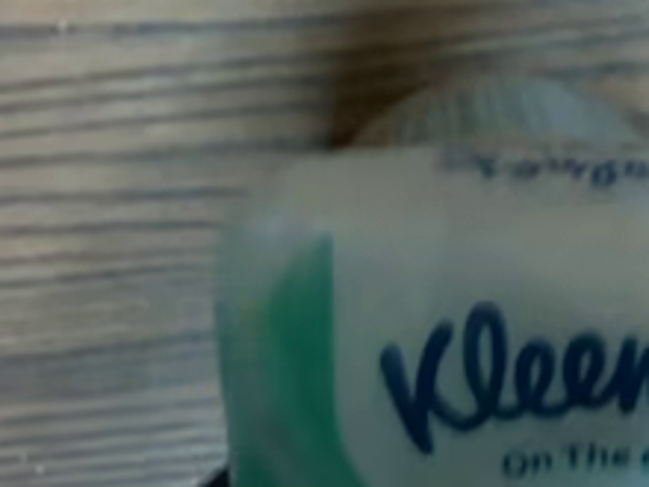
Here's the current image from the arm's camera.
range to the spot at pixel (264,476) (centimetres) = 7.1
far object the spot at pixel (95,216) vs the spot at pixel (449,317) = spot at pixel (95,216)
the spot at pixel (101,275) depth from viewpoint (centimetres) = 18.7
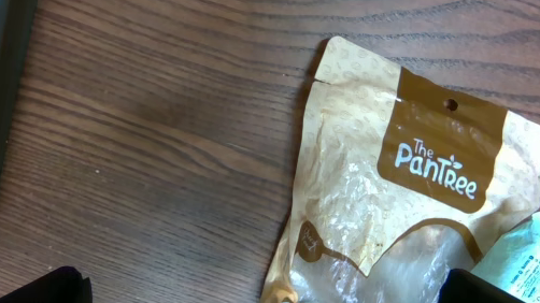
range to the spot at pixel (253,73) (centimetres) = 20.6
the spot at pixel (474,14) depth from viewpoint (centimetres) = 20.1
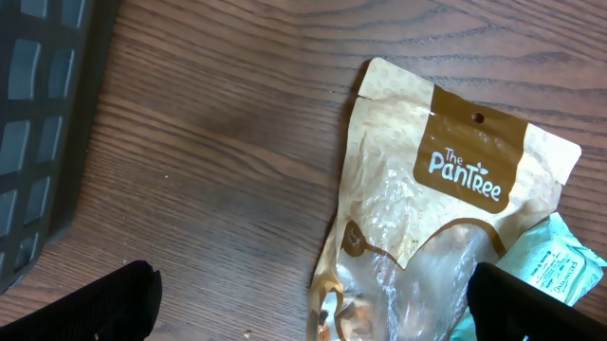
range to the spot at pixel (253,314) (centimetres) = 24.4
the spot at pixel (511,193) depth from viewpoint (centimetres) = 19.2
